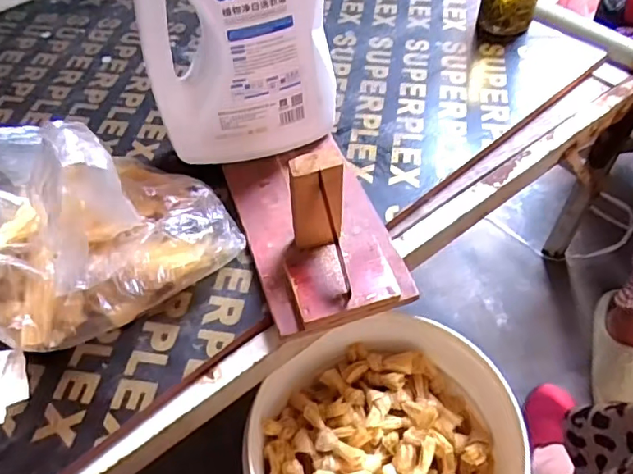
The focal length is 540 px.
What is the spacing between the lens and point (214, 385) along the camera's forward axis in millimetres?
425

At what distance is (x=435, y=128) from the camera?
1.915ft

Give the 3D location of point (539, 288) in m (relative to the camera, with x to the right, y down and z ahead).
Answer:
(0.379, 0.087, 0.915)

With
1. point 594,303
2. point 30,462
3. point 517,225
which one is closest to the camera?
point 30,462

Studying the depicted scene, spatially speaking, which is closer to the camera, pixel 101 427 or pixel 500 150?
pixel 101 427

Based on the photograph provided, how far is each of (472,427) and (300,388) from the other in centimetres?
19.6

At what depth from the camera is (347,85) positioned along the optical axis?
0.64 metres

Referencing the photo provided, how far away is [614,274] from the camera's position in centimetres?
91.2

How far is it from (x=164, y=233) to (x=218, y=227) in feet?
0.17

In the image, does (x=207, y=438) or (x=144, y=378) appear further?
(x=207, y=438)

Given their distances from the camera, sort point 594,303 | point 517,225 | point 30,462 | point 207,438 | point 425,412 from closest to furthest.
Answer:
1. point 30,462
2. point 425,412
3. point 207,438
4. point 594,303
5. point 517,225

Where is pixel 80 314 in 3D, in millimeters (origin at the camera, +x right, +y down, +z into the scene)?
(-188, 62, 434)

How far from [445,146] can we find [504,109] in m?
0.09

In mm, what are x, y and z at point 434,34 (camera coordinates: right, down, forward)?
(154, -264, 705)

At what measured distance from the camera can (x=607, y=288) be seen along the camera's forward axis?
0.91m

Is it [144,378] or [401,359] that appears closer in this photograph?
[144,378]

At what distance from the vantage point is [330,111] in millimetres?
535

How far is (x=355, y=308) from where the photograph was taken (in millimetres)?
425

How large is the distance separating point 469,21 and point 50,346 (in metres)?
0.63

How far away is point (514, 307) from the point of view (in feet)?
2.93

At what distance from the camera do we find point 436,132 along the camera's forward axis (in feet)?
1.90

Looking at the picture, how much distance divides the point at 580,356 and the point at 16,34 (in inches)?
36.62

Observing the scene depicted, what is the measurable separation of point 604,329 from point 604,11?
516 millimetres
